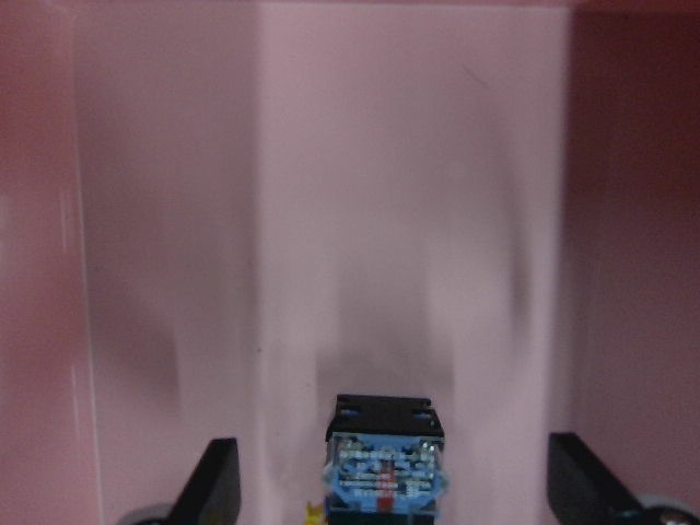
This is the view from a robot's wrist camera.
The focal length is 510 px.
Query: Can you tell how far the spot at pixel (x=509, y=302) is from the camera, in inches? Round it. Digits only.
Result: 7
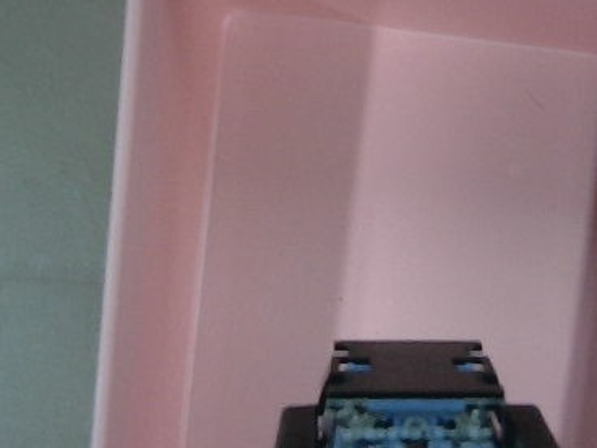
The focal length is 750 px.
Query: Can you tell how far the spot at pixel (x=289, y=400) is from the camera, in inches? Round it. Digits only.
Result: 12
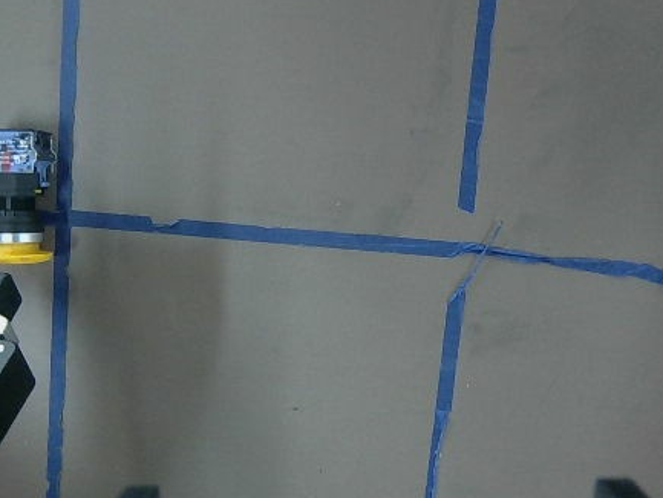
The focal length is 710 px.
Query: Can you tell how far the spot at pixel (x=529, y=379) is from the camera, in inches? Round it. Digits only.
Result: 17
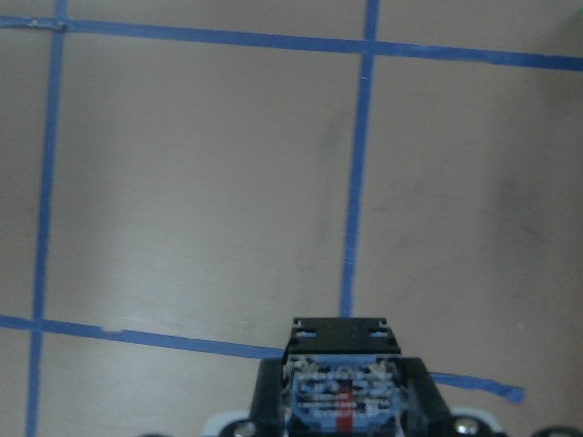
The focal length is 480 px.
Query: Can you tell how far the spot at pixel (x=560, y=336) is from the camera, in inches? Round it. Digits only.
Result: 13
